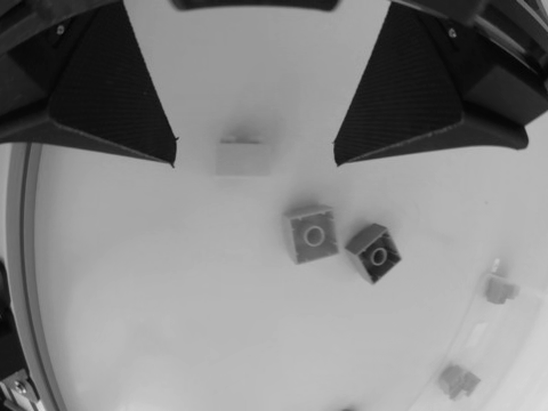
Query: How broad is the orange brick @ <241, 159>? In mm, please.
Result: Around 20 mm.
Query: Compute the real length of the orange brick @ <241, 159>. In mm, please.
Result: Around 32 mm.
